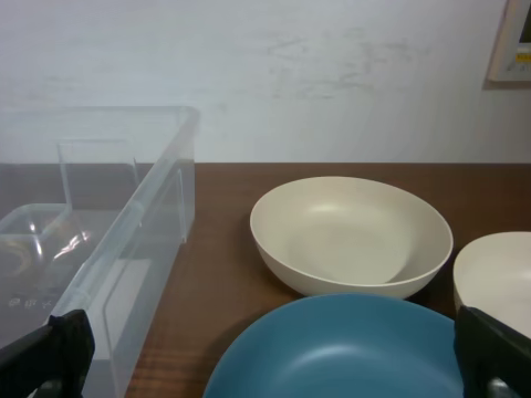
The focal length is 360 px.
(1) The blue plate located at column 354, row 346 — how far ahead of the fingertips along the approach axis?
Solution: About 133 millimetres.
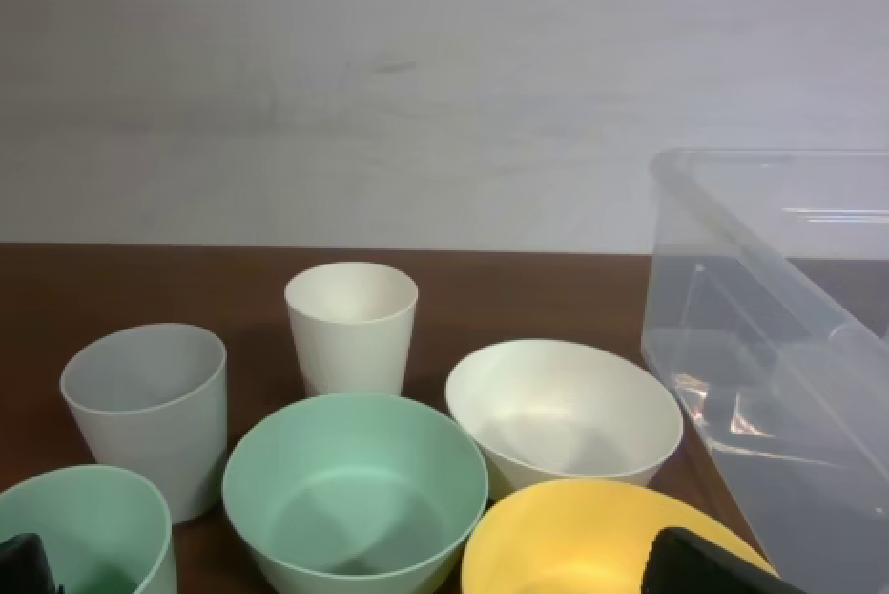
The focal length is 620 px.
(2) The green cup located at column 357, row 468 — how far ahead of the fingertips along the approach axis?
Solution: About 204 millimetres.
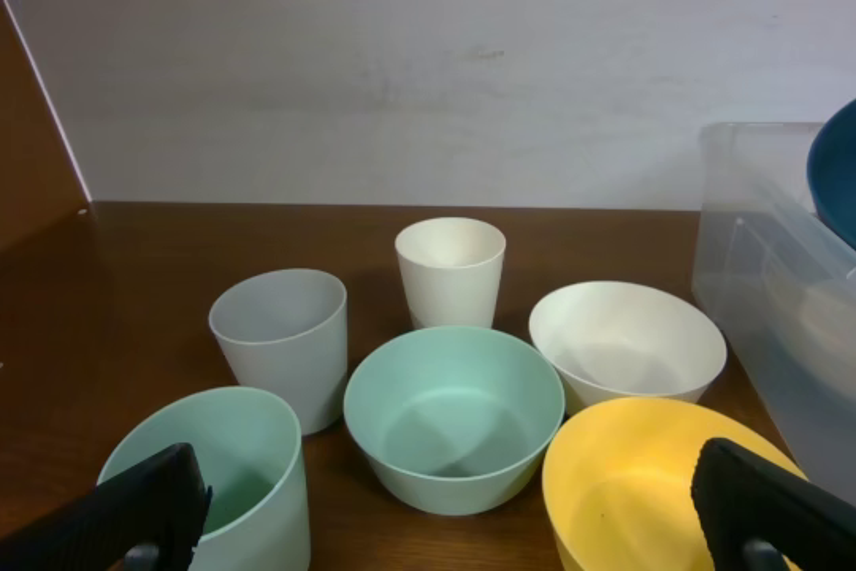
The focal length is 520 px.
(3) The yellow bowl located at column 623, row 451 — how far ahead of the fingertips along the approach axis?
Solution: About 140 millimetres.
